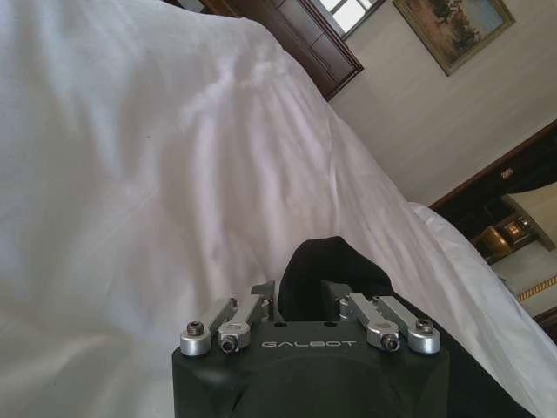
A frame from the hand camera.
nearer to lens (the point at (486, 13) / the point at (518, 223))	The point at (518, 223).
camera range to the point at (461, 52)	2.9 meters.
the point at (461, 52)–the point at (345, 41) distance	1.0 meters.
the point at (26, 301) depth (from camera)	0.1 meters.
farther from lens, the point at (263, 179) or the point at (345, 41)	The point at (345, 41).
